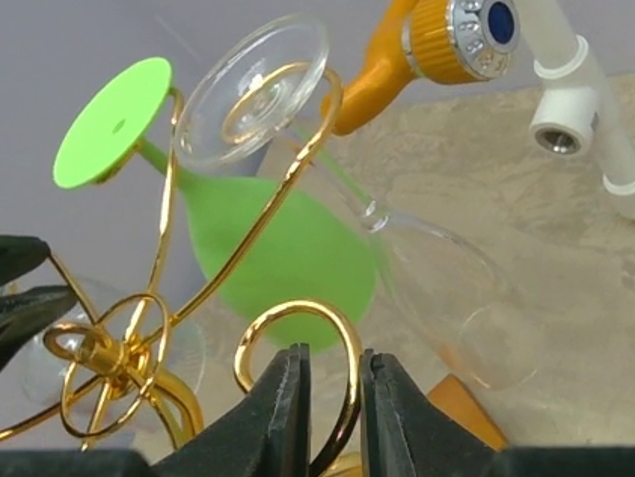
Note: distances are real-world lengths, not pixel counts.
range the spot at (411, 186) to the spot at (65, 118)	0.365 m
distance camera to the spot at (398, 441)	0.099 m
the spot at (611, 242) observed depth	0.495 m
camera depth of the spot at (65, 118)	0.689 m
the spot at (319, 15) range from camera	0.666 m
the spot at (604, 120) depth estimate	0.400 m
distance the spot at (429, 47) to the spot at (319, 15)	0.453 m
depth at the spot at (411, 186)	0.660 m
